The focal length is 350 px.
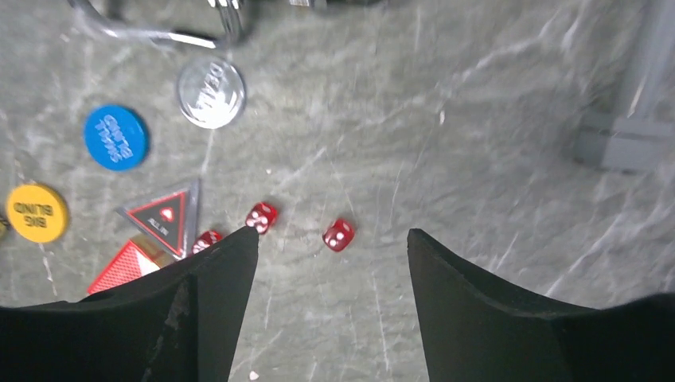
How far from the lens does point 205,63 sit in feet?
0.804

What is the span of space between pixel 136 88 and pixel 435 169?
8.99 inches

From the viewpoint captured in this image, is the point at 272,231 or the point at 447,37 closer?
the point at 447,37

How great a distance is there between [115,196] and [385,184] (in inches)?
8.54

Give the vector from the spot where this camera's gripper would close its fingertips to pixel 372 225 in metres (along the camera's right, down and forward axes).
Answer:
(0.027, 0.008, 0.110)

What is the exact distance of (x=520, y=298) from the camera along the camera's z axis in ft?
0.236

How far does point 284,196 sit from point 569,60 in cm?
21.4

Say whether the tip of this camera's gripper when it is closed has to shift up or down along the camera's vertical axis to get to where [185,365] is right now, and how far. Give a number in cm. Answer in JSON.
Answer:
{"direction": "down", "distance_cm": 2.3}

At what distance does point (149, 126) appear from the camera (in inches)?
10.27

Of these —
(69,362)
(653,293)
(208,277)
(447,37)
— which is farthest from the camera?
(653,293)

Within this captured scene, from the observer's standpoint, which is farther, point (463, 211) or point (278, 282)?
point (278, 282)

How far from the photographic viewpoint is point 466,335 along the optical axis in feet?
0.244

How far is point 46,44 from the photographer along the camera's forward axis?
255 mm

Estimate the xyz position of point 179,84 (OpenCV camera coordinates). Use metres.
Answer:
(-0.120, -0.076, 0.251)

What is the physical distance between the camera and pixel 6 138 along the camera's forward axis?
27.6 centimetres

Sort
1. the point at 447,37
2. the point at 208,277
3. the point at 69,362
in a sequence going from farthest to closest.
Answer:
the point at 447,37 > the point at 208,277 > the point at 69,362

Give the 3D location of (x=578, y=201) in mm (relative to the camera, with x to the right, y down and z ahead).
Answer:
(164, 9, 239)

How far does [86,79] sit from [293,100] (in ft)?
0.526

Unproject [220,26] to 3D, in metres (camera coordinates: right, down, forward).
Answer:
(-0.086, -0.113, 0.237)

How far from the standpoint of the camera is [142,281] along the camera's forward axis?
3.40 inches

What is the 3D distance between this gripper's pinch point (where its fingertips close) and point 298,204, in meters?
0.116

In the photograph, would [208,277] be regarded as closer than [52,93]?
Yes

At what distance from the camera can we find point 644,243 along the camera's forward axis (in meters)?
0.240

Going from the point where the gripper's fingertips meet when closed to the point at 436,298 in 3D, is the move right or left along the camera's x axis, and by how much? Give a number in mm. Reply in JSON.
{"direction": "right", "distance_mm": 32}

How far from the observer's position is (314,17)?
232mm

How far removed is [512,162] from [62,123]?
34.0 cm

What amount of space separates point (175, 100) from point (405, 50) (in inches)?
6.68
